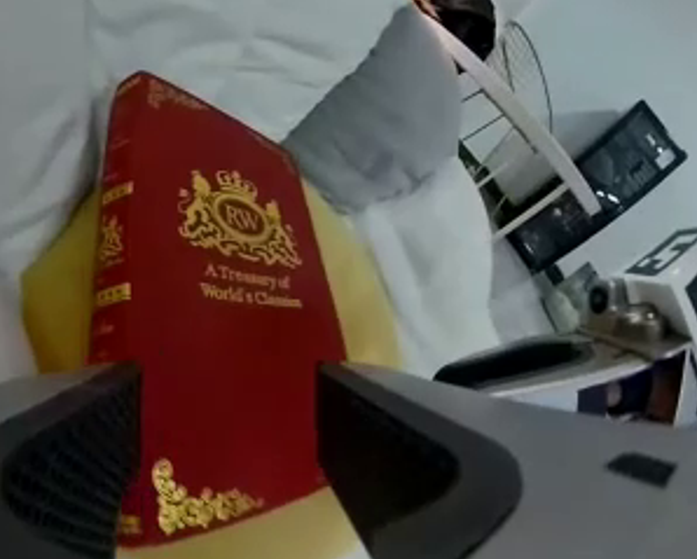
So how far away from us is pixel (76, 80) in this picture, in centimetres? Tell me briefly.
Pixel (76, 80) lies at roughly 15 centimetres from the camera.

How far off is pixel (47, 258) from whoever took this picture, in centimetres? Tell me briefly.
In camera coordinates, pixel (47, 258) has a depth of 15 centimetres.

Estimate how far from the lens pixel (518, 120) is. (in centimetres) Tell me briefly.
Along the camera's viewing axis, pixel (518, 120) is 54 centimetres out.

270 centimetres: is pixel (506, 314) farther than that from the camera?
no

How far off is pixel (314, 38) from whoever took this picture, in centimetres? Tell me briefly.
Looking through the camera, pixel (314, 38) is about 31 centimetres away.

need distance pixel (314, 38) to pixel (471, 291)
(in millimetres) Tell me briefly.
The distance from pixel (314, 38) to pixel (471, 291) is 383 millimetres.

